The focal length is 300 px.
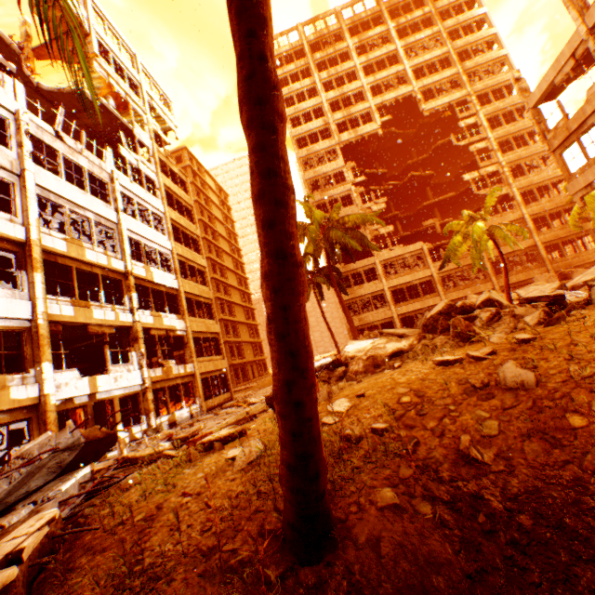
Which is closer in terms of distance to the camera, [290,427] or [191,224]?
[290,427]

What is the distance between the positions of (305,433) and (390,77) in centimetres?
4344

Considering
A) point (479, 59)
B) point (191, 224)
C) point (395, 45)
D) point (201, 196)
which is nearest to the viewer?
point (191, 224)

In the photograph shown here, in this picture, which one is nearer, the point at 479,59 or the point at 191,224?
the point at 191,224

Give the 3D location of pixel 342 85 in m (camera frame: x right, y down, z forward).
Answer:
(5.82, -27.42, 38.41)

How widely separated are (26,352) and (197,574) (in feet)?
38.1

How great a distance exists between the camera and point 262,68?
2.27 m

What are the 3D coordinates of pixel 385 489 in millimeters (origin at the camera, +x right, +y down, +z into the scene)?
(982, 2145, 3324)

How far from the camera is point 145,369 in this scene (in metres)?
15.3

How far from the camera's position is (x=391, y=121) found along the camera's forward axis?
3847cm

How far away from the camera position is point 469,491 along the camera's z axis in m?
3.20

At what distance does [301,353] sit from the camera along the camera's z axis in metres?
2.60

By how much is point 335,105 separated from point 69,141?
32.1 metres

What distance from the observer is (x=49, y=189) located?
42.9ft

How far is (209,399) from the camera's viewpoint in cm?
2100

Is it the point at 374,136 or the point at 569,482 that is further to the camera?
the point at 374,136

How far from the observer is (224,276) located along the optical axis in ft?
151

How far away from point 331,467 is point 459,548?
1573 mm

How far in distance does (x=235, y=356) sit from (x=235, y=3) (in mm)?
41143

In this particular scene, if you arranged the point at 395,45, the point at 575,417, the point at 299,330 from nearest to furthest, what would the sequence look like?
1. the point at 299,330
2. the point at 575,417
3. the point at 395,45

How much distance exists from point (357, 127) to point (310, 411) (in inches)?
1536

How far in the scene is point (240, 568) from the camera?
2695 millimetres

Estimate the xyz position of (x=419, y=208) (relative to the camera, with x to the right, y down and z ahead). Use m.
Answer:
(15.46, -11.23, 37.62)
